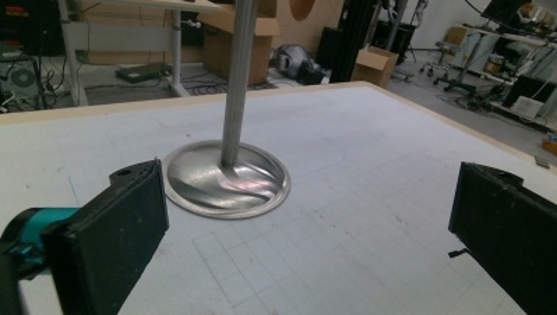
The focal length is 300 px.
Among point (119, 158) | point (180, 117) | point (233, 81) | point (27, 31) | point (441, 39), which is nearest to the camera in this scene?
point (233, 81)

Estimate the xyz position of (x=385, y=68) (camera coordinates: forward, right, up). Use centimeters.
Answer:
(267.7, 95.4, 78.7)

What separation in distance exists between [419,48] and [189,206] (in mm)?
4536

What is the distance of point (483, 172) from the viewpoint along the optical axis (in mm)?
82

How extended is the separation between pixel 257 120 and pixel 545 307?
44.7 cm

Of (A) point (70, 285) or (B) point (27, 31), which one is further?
(B) point (27, 31)

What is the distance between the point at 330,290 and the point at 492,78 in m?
4.160

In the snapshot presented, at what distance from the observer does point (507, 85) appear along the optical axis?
3.345m

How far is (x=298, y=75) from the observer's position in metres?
2.562

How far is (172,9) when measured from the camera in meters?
1.402

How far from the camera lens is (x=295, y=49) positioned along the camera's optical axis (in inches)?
102.17

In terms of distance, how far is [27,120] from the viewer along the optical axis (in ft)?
1.215

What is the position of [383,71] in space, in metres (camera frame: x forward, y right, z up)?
(2.659, 0.923, 0.757)

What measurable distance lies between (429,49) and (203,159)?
4505mm

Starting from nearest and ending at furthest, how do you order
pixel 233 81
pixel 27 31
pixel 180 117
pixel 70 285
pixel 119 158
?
pixel 70 285, pixel 233 81, pixel 119 158, pixel 180 117, pixel 27 31

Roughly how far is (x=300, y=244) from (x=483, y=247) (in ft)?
0.694

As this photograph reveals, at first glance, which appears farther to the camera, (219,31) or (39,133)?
(219,31)

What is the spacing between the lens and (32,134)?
1.141 ft

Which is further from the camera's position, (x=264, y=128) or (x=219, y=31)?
(x=219, y=31)

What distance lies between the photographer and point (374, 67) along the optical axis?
8.688ft

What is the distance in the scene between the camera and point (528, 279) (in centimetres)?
6.7

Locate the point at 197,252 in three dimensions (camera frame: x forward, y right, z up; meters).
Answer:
(0.250, -0.067, -0.079)

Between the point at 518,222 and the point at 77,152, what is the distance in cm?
38.7
